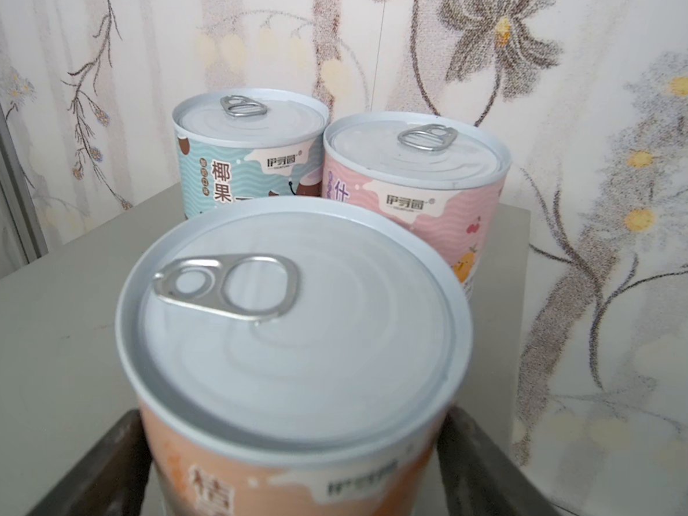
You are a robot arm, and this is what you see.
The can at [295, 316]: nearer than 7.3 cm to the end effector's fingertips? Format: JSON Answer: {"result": true}
